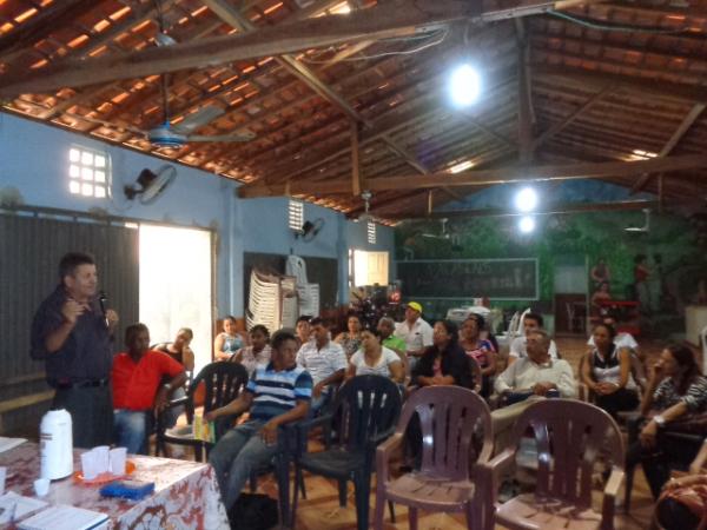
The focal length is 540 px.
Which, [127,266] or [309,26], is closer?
[309,26]

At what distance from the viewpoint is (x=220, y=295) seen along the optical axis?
684 cm

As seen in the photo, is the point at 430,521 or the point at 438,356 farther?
the point at 438,356

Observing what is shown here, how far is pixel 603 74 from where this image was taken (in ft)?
21.8

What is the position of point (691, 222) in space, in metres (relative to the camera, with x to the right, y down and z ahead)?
(7.63, -0.97, 12.27)

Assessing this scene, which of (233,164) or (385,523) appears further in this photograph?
(233,164)

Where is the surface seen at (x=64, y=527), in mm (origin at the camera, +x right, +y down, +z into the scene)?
(-768, 696, 1440)

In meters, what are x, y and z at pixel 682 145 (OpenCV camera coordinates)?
(5.11, -1.86, 8.42)

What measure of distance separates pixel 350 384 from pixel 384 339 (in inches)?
91.9

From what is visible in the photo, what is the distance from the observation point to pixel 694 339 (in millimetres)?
10703

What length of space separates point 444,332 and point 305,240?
5.33 m

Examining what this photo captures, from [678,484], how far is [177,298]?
5.70 m

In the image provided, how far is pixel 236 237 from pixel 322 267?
2.83 m

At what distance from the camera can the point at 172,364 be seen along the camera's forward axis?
377cm

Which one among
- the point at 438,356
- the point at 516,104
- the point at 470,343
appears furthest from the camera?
the point at 516,104

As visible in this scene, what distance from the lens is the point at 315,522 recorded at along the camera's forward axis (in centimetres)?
327

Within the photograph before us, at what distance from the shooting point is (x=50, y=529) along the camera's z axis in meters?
1.43

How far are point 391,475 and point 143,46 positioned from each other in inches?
151

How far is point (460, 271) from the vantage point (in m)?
14.0

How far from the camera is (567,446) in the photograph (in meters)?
2.62

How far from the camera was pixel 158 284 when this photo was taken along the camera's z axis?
668 centimetres

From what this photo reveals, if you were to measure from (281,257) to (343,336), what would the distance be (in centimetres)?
258

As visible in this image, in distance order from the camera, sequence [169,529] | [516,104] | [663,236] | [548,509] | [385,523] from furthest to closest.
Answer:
[663,236] → [516,104] → [385,523] → [548,509] → [169,529]
